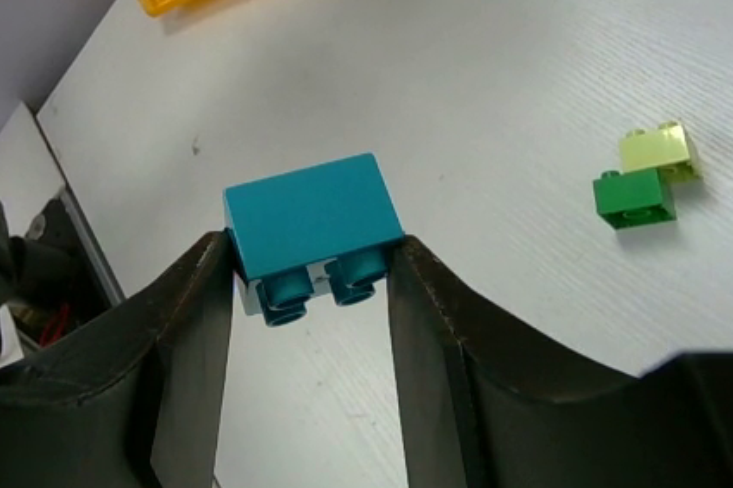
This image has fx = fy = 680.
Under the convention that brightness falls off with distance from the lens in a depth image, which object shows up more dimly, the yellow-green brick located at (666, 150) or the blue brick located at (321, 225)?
the yellow-green brick

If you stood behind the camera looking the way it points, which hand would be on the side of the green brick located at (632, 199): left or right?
right

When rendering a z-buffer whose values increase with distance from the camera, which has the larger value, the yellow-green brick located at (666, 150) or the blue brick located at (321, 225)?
the yellow-green brick

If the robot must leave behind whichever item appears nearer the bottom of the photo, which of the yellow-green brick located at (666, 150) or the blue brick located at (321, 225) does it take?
the yellow-green brick

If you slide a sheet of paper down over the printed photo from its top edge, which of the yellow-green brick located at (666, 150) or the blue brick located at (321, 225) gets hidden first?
the yellow-green brick

